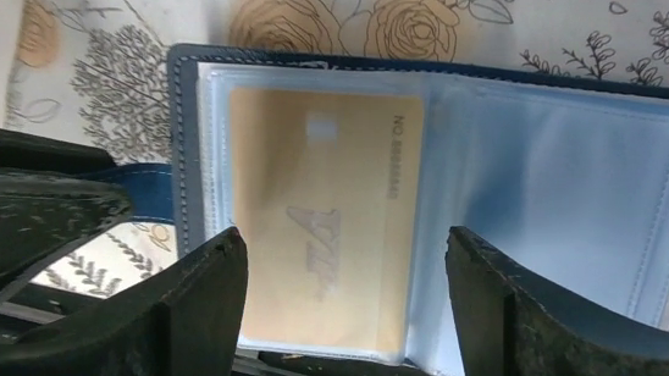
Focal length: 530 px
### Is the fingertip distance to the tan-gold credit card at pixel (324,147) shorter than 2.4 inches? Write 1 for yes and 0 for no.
1

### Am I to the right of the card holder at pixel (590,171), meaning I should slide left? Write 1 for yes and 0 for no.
0

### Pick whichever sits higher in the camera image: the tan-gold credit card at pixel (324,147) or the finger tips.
the tan-gold credit card at pixel (324,147)

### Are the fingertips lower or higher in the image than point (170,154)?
lower

